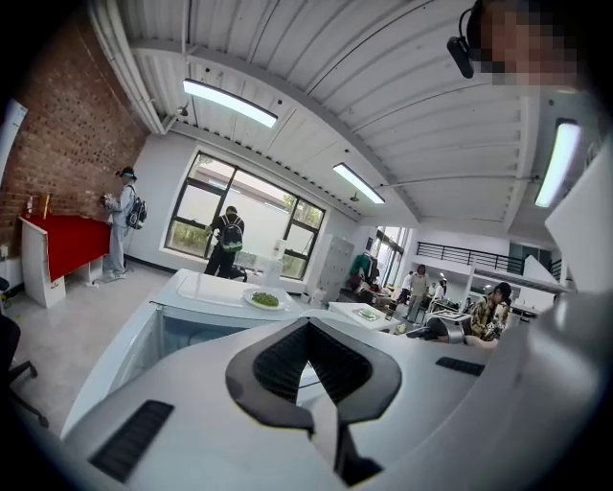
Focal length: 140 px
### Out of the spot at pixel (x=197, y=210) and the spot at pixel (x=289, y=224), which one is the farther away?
The farther one is the spot at pixel (x=289, y=224).

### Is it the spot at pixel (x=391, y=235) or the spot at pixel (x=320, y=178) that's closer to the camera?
The spot at pixel (x=320, y=178) is in front.

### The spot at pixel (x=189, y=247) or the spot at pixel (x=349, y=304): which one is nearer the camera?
The closer one is the spot at pixel (x=349, y=304).

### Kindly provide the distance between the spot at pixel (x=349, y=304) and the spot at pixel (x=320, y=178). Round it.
2.7 m

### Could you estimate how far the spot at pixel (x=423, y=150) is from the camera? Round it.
I'd say 1.3 m.

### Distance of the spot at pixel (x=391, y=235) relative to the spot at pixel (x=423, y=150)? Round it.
Around 4.5 m, point to point.

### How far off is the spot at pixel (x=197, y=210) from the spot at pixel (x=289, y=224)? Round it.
Somewhere around 2.2 m.

